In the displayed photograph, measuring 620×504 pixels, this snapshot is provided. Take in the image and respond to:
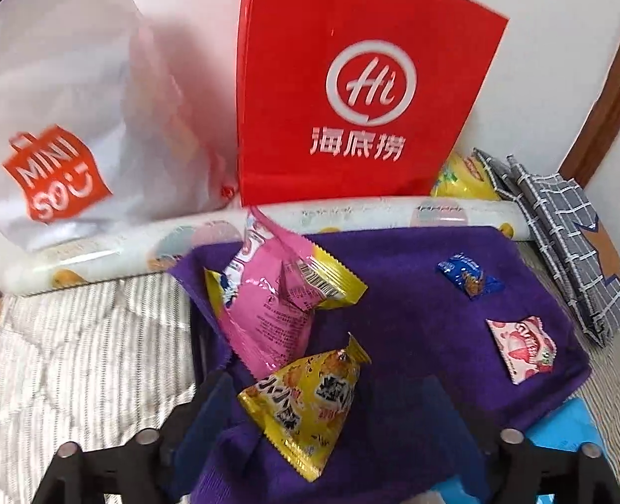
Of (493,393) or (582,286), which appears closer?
(493,393)

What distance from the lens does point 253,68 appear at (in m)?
0.215

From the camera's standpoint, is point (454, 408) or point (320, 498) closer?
point (454, 408)

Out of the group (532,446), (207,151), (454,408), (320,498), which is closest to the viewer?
(532,446)

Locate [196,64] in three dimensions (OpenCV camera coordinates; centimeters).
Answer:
(-12.6, -20.9, 27.4)

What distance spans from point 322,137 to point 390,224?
10.5 cm

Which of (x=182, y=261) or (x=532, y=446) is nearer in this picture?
(x=532, y=446)

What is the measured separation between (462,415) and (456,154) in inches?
17.10

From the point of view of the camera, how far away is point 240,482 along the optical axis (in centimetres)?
12.6

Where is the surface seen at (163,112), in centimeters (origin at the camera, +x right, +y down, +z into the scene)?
(-12.1, -11.9, 21.5)

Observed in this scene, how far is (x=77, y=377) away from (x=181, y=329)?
101 mm

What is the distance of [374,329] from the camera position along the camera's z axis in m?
0.235

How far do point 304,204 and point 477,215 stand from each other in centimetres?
20.8

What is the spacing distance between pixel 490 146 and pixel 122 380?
0.597 meters

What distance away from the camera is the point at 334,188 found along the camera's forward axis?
1.048 ft

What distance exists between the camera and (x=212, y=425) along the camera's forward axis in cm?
8.3

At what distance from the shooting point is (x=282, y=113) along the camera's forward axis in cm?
25.2

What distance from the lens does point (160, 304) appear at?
0.234 metres

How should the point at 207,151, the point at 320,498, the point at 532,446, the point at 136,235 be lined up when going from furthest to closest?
the point at 207,151, the point at 136,235, the point at 320,498, the point at 532,446

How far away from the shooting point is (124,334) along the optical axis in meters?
0.209

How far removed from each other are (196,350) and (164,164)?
157 mm

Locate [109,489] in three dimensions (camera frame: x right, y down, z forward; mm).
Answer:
(-57, 61, 50)

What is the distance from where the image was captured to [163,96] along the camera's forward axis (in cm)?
21.3
